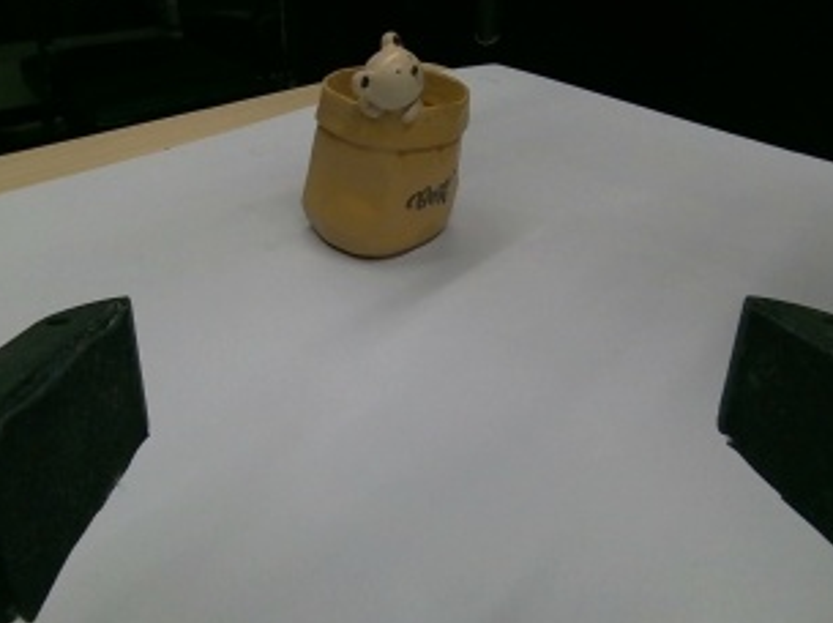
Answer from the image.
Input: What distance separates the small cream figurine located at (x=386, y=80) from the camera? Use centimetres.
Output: 24.7 cm
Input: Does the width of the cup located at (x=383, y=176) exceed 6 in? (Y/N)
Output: N
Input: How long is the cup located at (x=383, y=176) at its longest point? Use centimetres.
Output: 10.1 cm
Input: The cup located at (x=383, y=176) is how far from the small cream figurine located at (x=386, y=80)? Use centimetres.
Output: 4.6 cm
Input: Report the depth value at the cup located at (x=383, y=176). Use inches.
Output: 11.0 in
